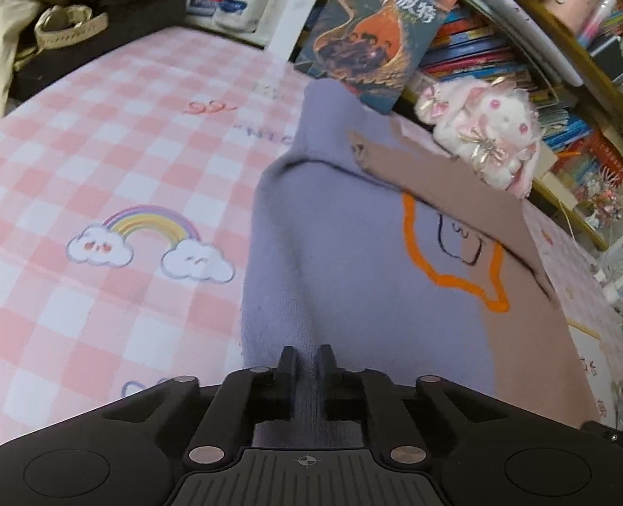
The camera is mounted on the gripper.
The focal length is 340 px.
what's the gap in depth from the spot at pixel (119, 436) to the spot at pixel (155, 170)
A: 17.5 cm B: 8.4 cm C: 36.4 cm
A
Which has the larger depth value, the spot at pixel (20, 175) or the spot at pixel (86, 90)?
A: the spot at pixel (20, 175) B: the spot at pixel (86, 90)
B
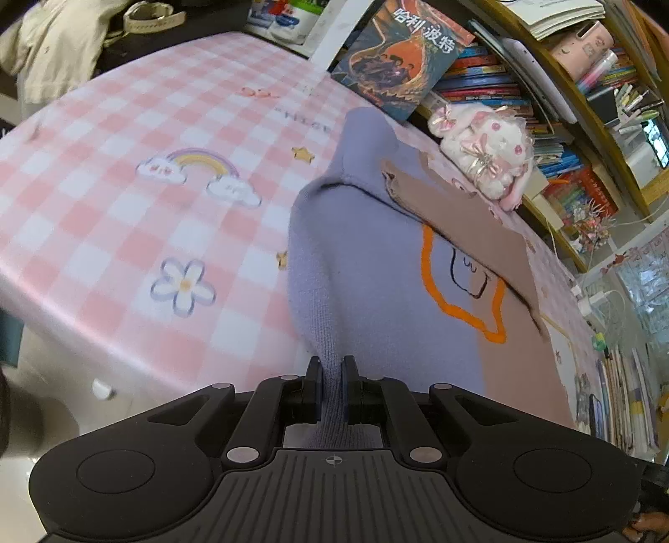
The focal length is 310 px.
Which has the larger depth value, the spot at pixel (231, 282) or the spot at pixel (325, 178)?
A: the spot at pixel (231, 282) B: the spot at pixel (325, 178)
B
